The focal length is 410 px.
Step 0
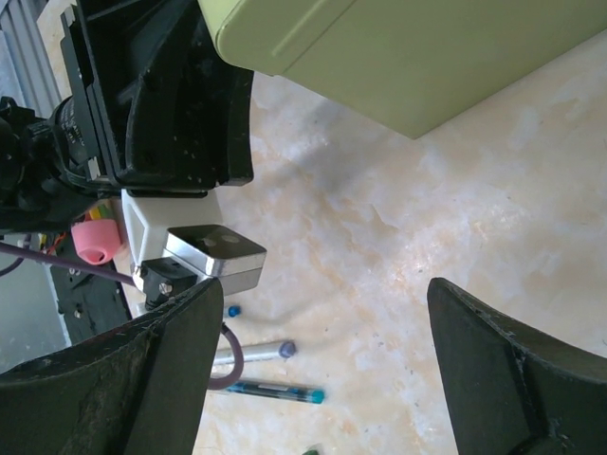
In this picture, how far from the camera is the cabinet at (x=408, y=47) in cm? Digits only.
16.7

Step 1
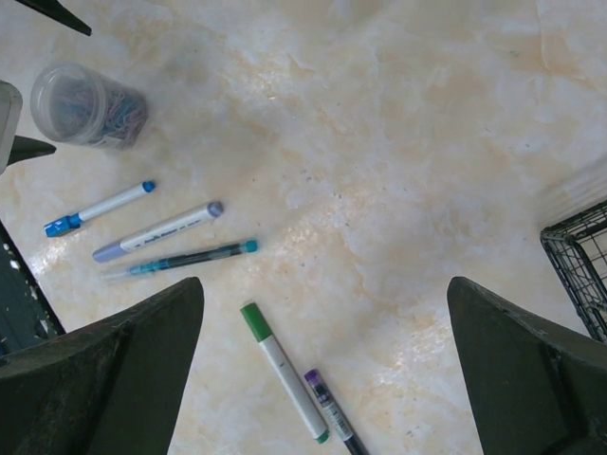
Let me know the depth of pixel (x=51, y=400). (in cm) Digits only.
7.1

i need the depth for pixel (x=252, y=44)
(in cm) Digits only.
33.0

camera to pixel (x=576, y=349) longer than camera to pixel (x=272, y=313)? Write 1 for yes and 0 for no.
0

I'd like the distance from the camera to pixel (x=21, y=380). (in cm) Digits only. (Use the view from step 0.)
6.3

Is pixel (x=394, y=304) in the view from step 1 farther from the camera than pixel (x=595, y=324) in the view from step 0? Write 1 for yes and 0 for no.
1

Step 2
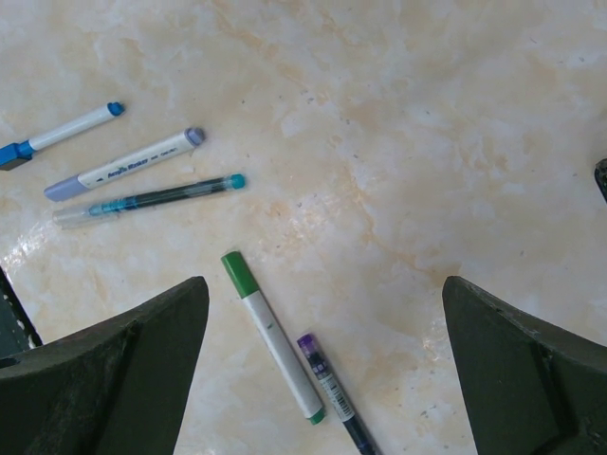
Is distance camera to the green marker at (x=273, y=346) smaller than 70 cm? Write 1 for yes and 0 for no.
1

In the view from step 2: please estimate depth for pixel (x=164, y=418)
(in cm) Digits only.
11.2

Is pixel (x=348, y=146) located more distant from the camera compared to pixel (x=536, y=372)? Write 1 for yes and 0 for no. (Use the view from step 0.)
1

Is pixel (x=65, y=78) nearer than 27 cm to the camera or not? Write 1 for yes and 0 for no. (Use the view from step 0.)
0

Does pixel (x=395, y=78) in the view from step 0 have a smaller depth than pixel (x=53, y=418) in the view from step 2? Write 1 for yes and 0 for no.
0

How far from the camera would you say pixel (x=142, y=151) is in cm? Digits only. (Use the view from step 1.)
36.0

